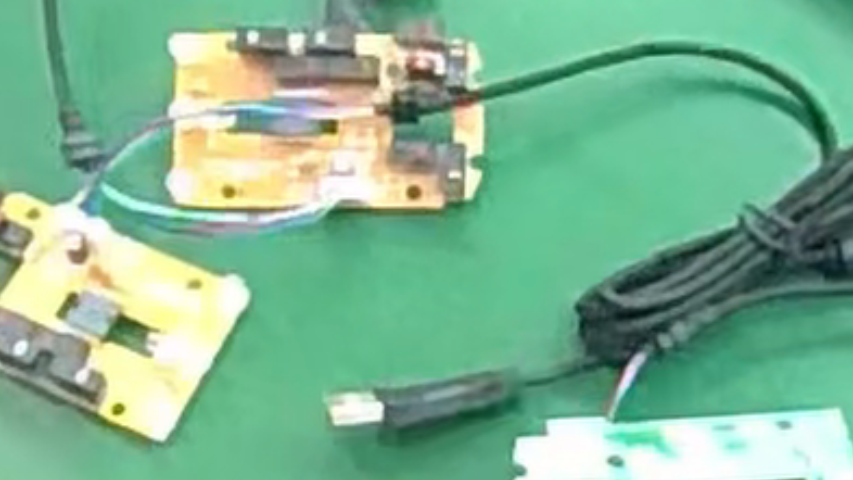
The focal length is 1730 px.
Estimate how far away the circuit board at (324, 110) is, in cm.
44.1
